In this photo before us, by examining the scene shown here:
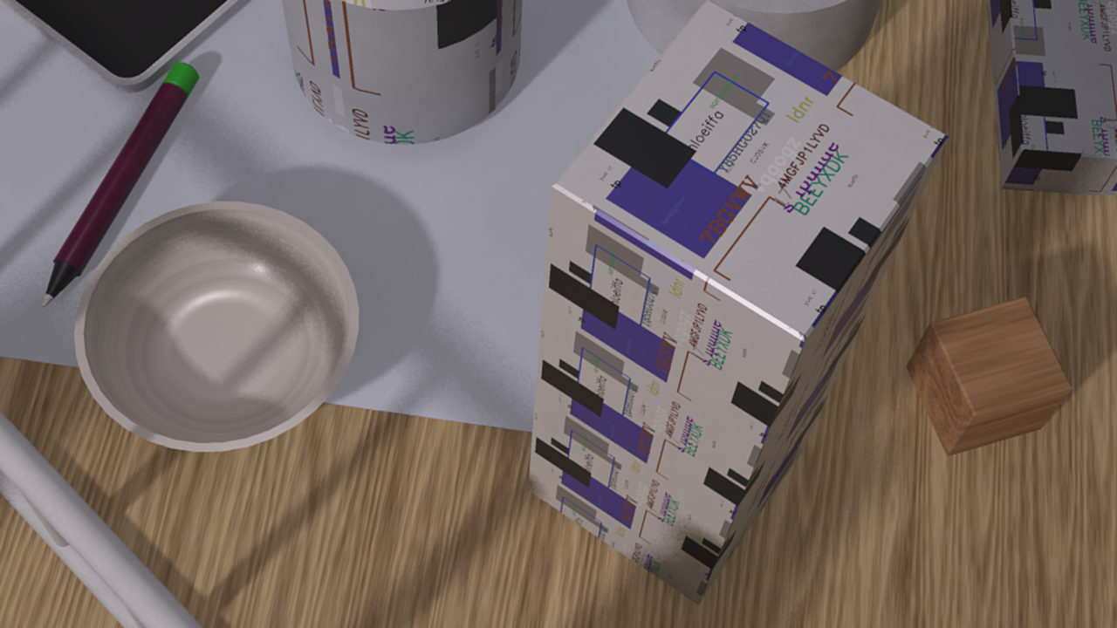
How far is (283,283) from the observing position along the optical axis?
560 millimetres

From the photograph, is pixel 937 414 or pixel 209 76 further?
pixel 209 76

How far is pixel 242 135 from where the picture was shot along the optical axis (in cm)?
59.6

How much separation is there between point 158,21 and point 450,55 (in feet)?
0.424

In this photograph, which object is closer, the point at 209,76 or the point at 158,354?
the point at 158,354

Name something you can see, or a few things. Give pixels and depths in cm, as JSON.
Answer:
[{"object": "cube", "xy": [987, 375], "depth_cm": 52.5}, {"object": "pen", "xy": [121, 178], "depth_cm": 57.4}]

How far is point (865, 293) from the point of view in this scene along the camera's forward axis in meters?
0.418

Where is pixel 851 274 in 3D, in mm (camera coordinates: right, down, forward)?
(65, -9, 361)

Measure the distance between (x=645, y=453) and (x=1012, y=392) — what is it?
0.464 feet

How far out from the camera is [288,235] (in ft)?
1.815

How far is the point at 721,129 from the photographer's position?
37.6cm

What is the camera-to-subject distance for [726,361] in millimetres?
381

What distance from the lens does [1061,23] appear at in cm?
60.4

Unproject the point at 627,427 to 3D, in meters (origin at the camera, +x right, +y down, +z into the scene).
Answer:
(0.019, 0.031, 0.447)

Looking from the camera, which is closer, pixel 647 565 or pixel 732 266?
pixel 732 266

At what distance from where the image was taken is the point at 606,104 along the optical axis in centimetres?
60.9

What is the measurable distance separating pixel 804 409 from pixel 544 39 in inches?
8.86

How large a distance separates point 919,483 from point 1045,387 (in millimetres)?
53
